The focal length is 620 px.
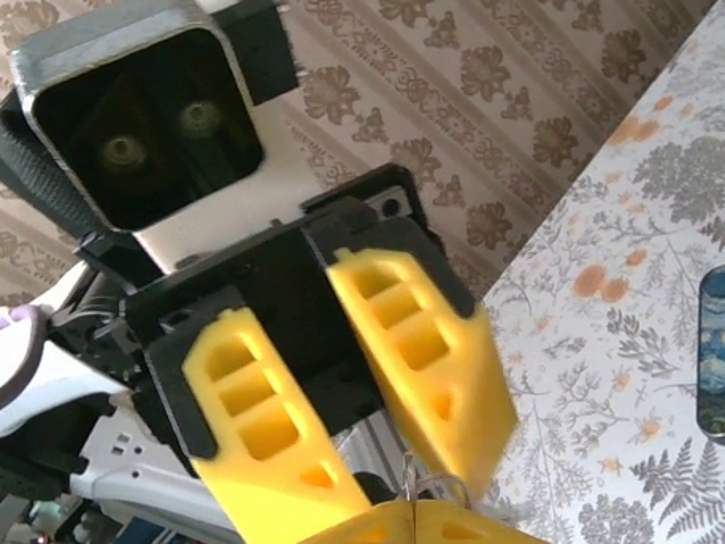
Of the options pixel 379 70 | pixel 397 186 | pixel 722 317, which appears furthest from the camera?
pixel 379 70

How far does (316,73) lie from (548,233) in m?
0.331

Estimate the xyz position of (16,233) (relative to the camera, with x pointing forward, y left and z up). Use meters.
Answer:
(0.708, 0.381, 0.041)

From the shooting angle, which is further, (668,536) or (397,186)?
(668,536)

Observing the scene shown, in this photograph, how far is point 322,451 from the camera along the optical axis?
0.405ft

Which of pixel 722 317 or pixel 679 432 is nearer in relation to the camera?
pixel 722 317

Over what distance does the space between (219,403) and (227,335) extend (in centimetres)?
1.9

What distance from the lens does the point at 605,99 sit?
81.1 cm

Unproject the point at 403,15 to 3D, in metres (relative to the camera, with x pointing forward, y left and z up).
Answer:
(0.726, -0.048, 0.297)

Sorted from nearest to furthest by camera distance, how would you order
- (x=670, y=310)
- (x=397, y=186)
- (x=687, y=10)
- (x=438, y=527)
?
(x=438, y=527), (x=397, y=186), (x=670, y=310), (x=687, y=10)

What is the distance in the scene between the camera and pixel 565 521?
1.625 ft

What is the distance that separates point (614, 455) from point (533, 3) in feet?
1.790

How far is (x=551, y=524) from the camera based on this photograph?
0.505 meters

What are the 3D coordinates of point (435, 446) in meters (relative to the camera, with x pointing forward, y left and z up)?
(0.117, -0.014, -0.033)

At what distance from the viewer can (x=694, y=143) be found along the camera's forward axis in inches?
24.43

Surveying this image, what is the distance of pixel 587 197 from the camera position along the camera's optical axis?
0.714 metres

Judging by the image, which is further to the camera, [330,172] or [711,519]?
[330,172]

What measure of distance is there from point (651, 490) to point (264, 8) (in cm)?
44.5

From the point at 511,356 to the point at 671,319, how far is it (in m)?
0.190

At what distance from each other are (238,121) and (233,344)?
54 mm

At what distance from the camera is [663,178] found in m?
0.626

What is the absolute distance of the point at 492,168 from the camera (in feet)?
2.651

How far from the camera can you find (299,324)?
0.177 metres
